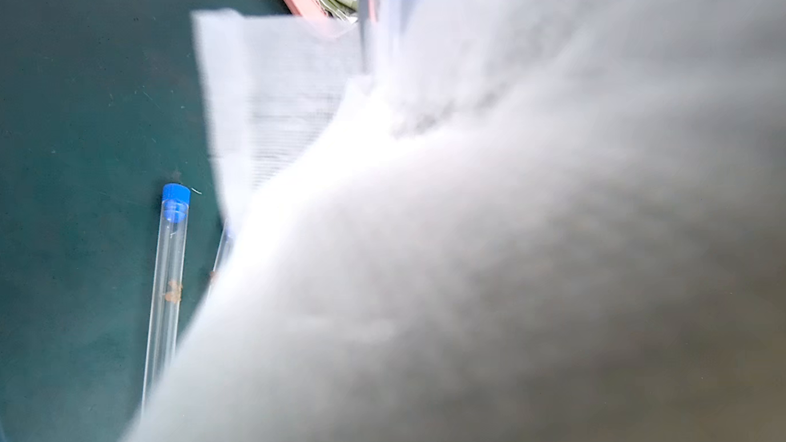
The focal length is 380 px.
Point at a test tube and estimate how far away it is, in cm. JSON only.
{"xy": [173, 196], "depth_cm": 24.1}
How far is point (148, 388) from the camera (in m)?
0.216
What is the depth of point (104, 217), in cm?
21.9
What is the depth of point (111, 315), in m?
0.211
